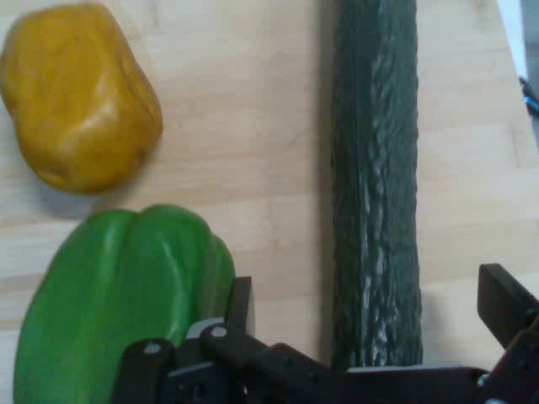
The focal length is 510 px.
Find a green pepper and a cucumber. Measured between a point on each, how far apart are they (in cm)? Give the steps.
Green pepper: at (119, 304), depth ~ 17.9 cm
Cucumber: at (376, 186), depth ~ 20.9 cm
Difference across the image ~ 10.5 cm
Depth difference = 20.9 - 17.9 = 3.0 cm
Total distance = sqrt(difference across the image**2 + depth difference**2) = sqrt(10.5**2 + 3.0**2) = 10.9 cm
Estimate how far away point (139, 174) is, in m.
0.262
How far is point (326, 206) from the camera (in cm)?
25.4
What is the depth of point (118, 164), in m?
0.221
